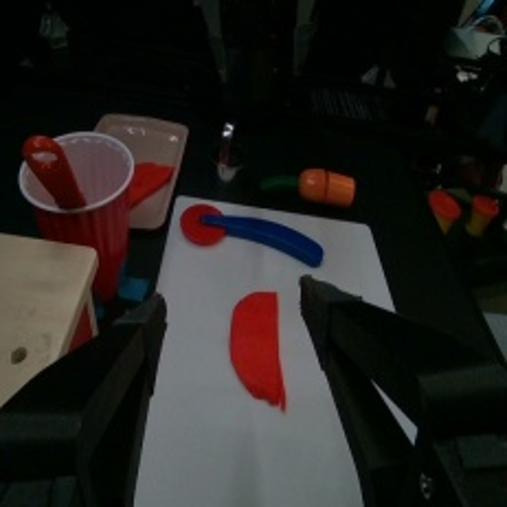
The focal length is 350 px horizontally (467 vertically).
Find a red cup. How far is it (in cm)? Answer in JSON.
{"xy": [102, 165], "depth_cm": 36.7}
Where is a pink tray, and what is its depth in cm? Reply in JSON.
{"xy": [148, 139], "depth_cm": 56.5}
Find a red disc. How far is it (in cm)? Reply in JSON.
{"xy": [198, 233], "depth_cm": 43.5}
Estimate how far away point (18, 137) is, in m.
0.537
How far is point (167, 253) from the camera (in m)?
0.418
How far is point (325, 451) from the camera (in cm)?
30.1
